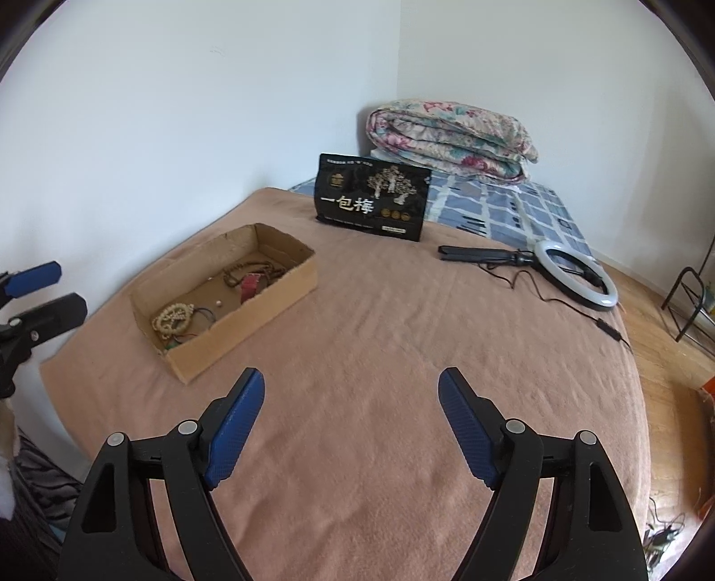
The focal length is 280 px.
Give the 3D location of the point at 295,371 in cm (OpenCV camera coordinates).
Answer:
(-7.3, 9.5, 30.9)

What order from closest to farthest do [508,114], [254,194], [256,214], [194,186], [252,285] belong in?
[252,285]
[194,186]
[256,214]
[254,194]
[508,114]

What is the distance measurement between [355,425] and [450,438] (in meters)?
0.103

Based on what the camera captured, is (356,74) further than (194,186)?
Yes

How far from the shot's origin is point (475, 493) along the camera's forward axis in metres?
0.200

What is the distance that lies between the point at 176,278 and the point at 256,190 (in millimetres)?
430

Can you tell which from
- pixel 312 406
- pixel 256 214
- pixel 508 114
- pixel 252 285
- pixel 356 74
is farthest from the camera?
pixel 508 114

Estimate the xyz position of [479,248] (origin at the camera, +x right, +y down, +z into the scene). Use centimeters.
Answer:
(24.5, -8.4, 51.2)

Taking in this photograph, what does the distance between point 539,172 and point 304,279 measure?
61.57 inches

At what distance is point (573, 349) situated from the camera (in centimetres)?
33.9

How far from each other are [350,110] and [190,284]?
99.3 centimetres

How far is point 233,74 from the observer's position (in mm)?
464

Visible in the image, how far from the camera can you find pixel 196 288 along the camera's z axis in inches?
16.02

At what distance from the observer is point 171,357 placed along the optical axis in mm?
243

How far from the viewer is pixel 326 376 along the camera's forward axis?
30.6 cm

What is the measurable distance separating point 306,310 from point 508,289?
14.03 inches

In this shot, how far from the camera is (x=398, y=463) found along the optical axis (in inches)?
9.03

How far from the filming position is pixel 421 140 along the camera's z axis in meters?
1.040

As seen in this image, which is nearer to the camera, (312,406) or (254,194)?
(312,406)

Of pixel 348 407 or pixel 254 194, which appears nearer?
pixel 348 407

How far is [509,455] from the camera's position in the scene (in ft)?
0.201

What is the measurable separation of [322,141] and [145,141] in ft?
2.200

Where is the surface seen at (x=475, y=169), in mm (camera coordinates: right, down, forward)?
(501, -516, 1019)
